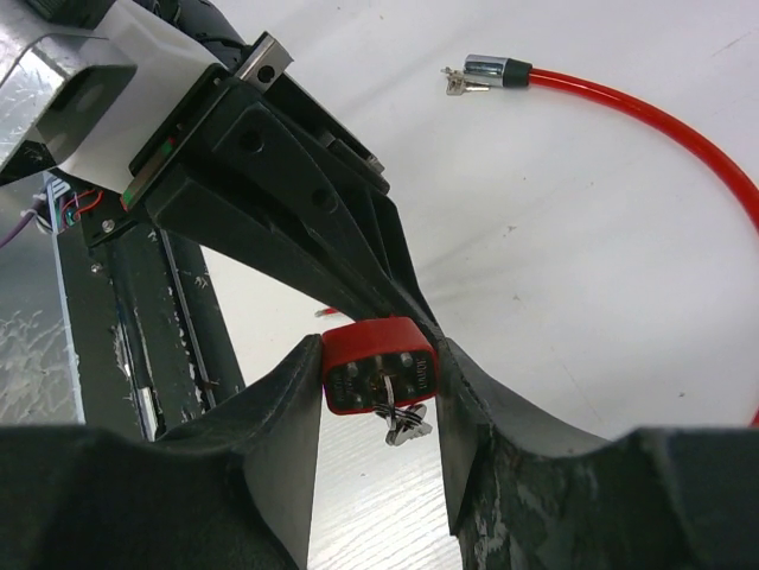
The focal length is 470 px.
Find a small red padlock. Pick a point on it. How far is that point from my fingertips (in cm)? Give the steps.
Where the fingertips would meet: at (381, 348), depth: about 14.9 cm
Small red padlock: at (368, 353), depth: about 13.2 cm
Ahead = object depth - fingertip depth = 13.2 - 14.9 = -1.7 cm
Right of the fingertips: about -0.4 cm
Down from the fingertips: about -0.1 cm
Straight-line distance = sqrt(ahead^2 + right^2 + down^2) = sqrt((-1.7)^2 + (-0.4)^2 + (-0.1)^2) = 1.7 cm
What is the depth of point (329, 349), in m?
0.139
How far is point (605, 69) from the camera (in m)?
0.411
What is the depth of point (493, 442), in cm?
7.0
